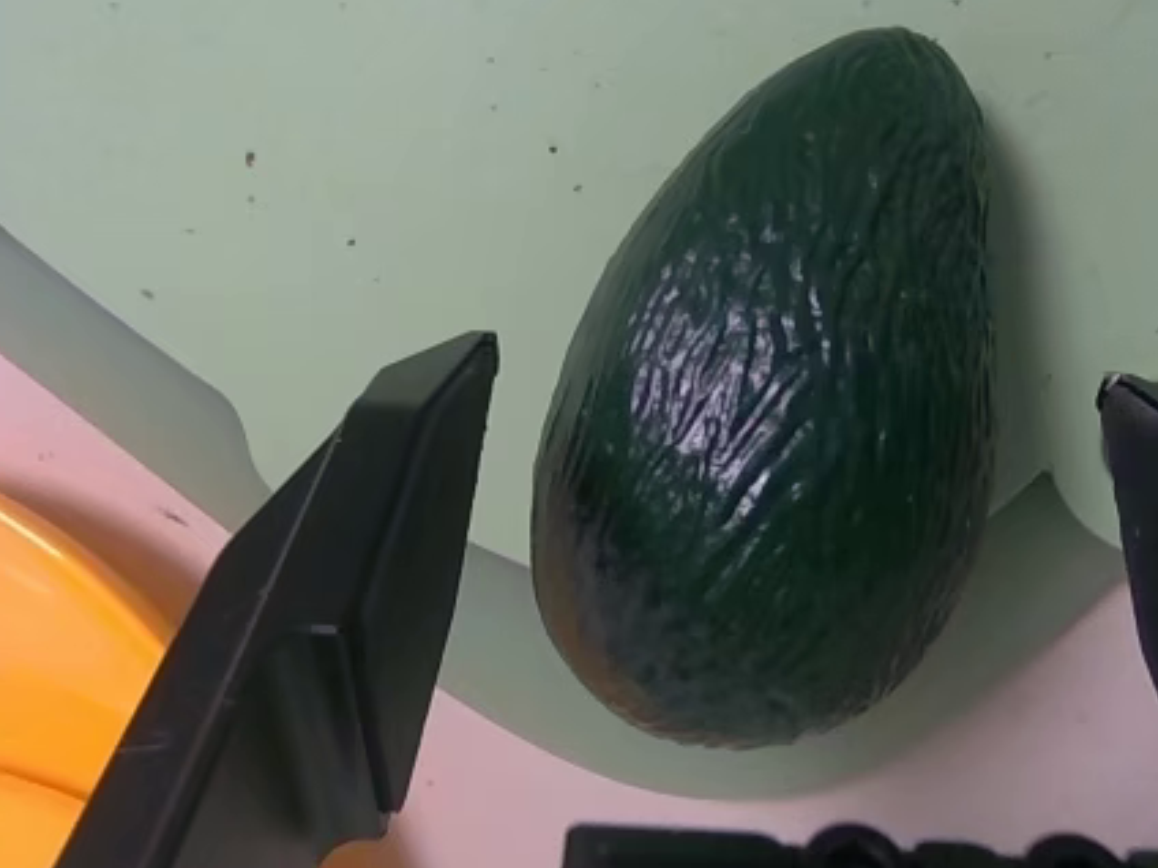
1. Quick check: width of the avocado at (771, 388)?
Roughly 0.055 meters.
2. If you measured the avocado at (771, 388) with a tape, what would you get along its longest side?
I'd say 0.086 meters.
